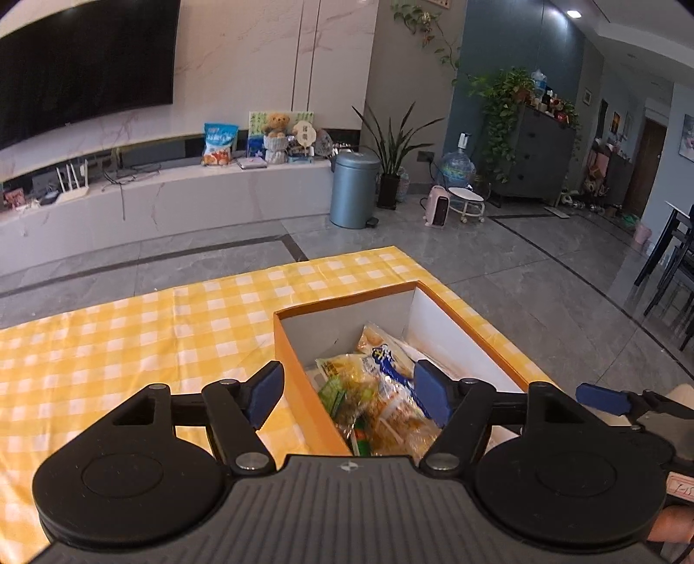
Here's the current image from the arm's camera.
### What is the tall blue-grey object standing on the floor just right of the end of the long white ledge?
A lidded trash bin

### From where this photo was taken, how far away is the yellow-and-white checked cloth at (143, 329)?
44.4 centimetres

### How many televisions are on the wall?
There is one television on the wall.

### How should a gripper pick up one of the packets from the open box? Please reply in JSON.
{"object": "packet in the open box", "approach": "from above, through the open top", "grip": "gently pinch a loose edge of the wrapper", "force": "light", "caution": "avoid crushing the contents or catching the box walls"}

